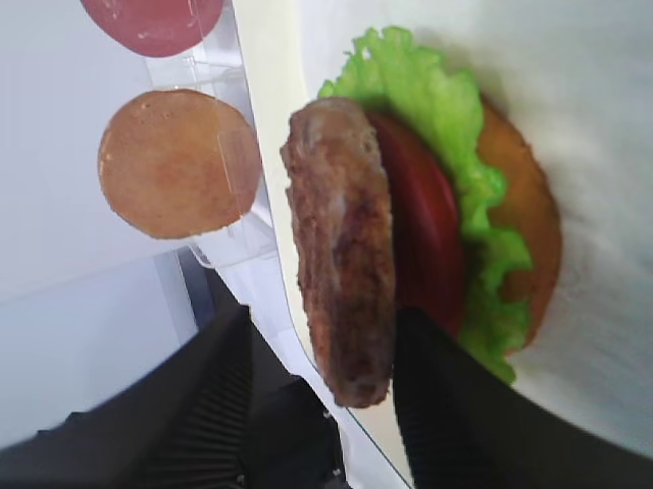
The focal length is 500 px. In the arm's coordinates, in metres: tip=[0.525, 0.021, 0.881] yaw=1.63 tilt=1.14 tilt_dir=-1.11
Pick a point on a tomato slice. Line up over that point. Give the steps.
Tomato slice: at (429, 239)
Spot straight below the gripper: (330, 329)
Error right in the picture ≈ -0.003 m
Error up in the picture ≈ 0.016 m
Picture right, in the arm's axes = (cos(yaw), sin(yaw)) = (cos(1.63), sin(1.63)) = (-0.059, 0.998)
Picture up, in the arm's axes = (-sin(yaw), cos(yaw)) = (-0.998, -0.059)
Move = error right × picture right + error up × picture up = -0.003 × (-0.059, 0.998) + 0.016 × (-0.998, -0.059) = (-0.016, -0.004) m
New position = tip + move = (0.525, 0.021) + (-0.016, -0.004) = (0.509, 0.017) m
Length of the move = √((-0.016)² + (-0.004)²) = 0.016 m
Lined up before the move (within 0.02 m)? 0.016 < 0.02, so yes
